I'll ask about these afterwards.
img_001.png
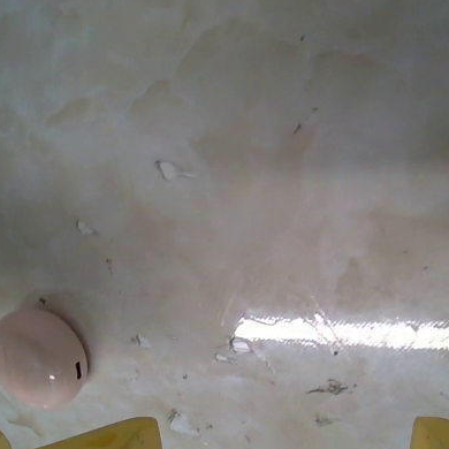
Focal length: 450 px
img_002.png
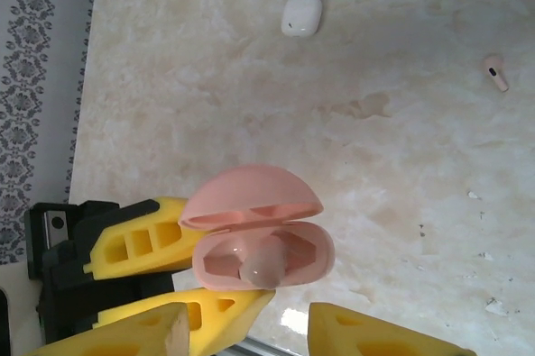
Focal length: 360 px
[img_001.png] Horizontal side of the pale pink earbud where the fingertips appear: right
